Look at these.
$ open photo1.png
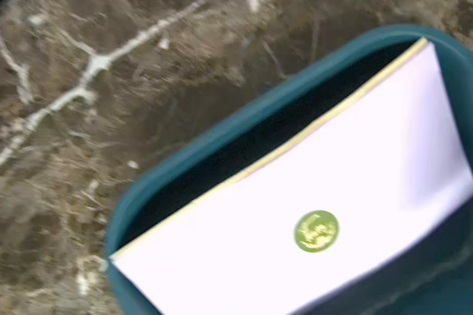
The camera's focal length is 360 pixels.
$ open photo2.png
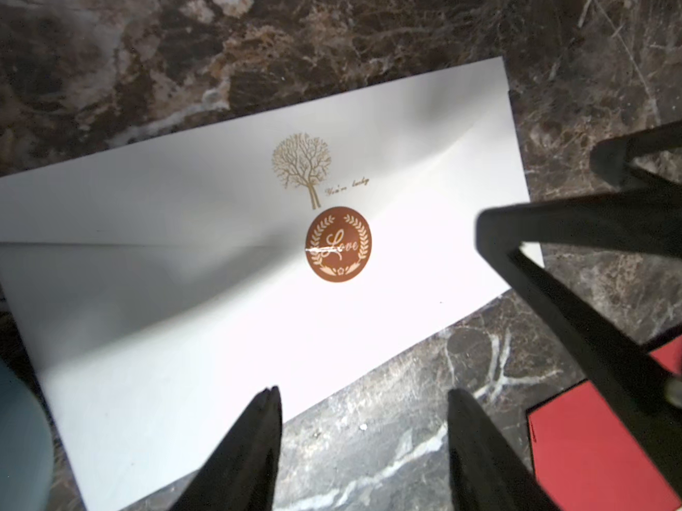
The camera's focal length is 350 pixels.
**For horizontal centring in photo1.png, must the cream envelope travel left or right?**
left

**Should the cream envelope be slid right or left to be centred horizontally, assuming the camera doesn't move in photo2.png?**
right

